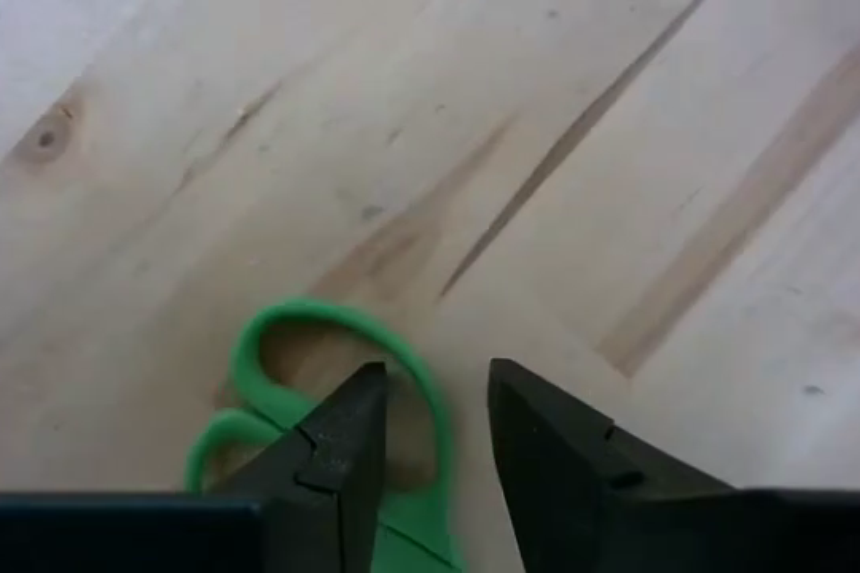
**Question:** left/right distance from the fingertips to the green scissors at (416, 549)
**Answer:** left: 0.5 cm

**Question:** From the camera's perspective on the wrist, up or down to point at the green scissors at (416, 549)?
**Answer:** down

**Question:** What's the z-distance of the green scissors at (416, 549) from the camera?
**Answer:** roughly 11.2 cm

